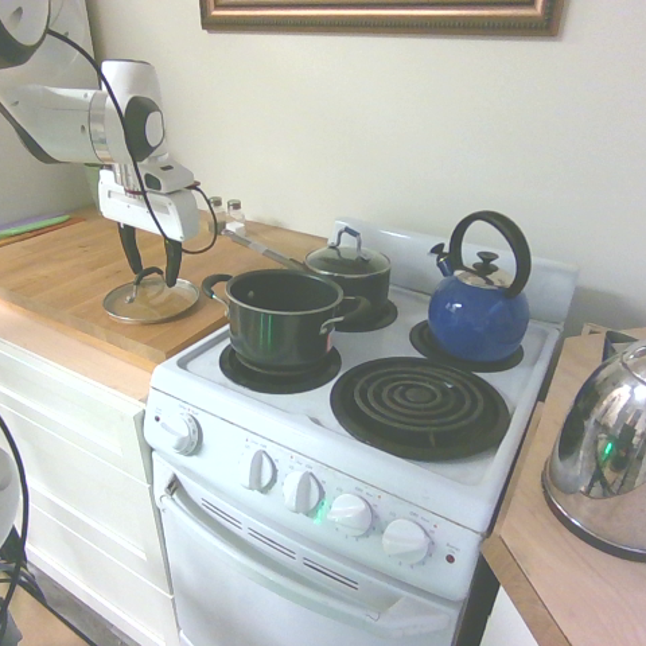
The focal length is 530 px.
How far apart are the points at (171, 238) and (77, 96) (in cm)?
24.4
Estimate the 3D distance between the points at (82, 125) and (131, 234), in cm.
25.5
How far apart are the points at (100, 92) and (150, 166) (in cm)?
13.1
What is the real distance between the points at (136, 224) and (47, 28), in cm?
42.4
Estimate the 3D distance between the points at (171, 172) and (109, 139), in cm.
13.1
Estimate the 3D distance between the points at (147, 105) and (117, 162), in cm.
8.5
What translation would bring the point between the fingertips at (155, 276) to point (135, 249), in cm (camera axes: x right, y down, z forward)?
-3.4, -4.7, -0.5
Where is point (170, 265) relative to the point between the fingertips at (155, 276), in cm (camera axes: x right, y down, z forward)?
4.0, -1.3, -5.3
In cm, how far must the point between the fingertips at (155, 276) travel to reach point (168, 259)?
7.4
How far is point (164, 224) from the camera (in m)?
0.841
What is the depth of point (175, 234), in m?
0.838
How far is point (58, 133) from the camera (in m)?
0.690
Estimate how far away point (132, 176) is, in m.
0.804
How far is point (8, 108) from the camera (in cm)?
62.3
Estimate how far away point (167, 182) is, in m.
0.790
